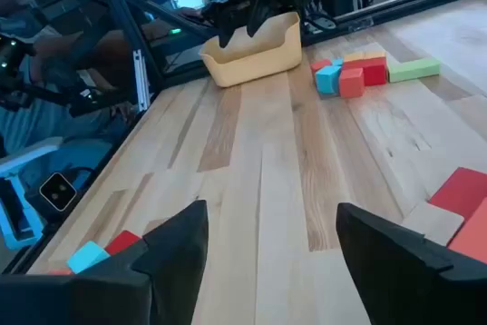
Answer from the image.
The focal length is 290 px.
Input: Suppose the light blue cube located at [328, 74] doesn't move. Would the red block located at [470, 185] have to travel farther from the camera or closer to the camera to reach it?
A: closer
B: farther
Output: B
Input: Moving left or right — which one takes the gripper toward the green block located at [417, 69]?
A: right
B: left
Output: A
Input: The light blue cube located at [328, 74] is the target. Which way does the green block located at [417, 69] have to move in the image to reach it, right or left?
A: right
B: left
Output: B
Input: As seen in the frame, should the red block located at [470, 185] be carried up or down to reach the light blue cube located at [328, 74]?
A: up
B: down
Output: A
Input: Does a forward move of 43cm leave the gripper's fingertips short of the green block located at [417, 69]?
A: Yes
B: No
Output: B
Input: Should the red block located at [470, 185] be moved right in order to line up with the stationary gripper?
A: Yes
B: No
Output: B
